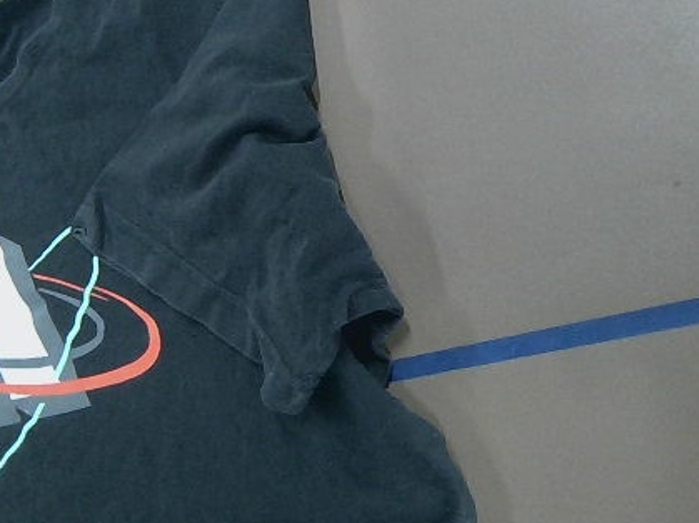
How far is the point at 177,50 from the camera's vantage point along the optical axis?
1.426 ft

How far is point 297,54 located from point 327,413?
17.8 cm

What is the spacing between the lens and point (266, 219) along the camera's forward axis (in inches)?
14.42

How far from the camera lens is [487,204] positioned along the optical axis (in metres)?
0.342

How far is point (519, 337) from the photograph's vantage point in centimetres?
32.7

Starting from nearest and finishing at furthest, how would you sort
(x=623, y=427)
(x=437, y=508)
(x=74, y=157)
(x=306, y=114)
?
(x=623, y=427), (x=437, y=508), (x=306, y=114), (x=74, y=157)

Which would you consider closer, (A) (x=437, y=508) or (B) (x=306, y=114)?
(A) (x=437, y=508)

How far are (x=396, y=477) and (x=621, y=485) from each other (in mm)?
94

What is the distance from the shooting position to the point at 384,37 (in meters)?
0.380

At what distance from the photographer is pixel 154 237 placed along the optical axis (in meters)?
0.412

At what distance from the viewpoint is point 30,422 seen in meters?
0.444

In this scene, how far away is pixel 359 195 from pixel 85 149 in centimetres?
18.2

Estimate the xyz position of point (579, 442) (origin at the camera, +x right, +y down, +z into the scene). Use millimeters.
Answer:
(93, 73, 309)

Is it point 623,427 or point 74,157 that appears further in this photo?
point 74,157

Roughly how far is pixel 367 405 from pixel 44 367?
208 millimetres

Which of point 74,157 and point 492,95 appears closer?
point 492,95

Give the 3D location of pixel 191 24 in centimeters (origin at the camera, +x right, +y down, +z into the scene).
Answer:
(-8.8, -13.2, 43.3)

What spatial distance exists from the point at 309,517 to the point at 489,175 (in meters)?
0.176

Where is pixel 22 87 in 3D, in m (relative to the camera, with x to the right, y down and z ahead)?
(-0.201, -0.107, 0.484)

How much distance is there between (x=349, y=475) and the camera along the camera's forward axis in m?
0.348

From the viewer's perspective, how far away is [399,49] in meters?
0.375

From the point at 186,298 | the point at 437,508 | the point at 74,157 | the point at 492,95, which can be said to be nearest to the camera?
the point at 437,508

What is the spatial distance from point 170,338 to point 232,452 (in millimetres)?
70
